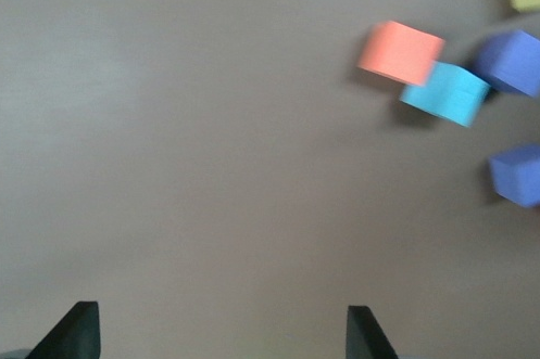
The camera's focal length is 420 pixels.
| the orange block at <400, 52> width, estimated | 6.2 cm |
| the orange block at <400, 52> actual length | 8.7 cm |
